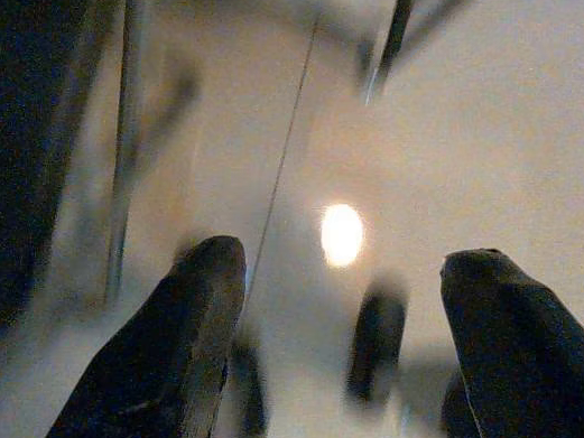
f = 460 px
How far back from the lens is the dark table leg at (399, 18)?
61.2 centimeters
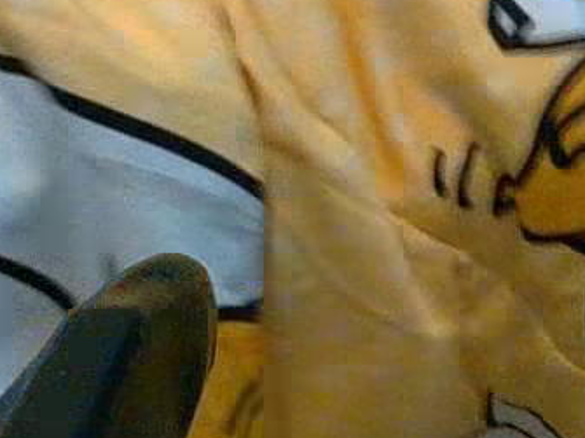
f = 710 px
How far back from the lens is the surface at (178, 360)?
9.1 centimeters
